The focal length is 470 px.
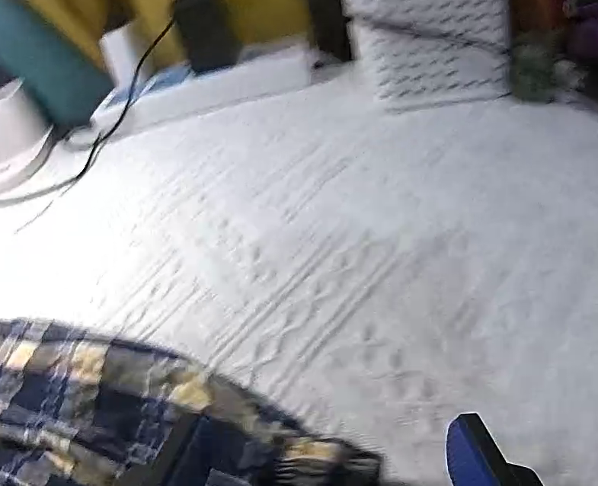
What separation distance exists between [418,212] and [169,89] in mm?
244

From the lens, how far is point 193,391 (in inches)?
5.89

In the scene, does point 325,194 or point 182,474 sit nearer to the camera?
point 182,474

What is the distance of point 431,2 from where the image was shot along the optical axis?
0.813 feet

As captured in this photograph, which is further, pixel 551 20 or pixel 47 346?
pixel 551 20

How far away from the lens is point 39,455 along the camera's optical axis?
144mm

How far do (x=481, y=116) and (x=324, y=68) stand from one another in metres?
0.152

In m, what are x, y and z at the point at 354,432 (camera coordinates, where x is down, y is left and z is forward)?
(0.063, -0.018, 0.147)

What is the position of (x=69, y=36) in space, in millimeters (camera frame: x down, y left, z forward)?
(-184, 199, 347)

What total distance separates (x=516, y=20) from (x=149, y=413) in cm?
36.8

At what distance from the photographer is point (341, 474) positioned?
0.381 ft

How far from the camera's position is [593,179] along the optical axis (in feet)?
0.694

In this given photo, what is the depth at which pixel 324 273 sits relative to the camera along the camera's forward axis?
0.675ft

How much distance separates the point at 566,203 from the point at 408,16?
0.143 m

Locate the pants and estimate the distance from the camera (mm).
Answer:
(30, 430), 152 mm

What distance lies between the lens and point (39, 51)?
1.118 ft

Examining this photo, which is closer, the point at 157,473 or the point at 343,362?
the point at 157,473

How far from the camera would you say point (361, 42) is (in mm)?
288
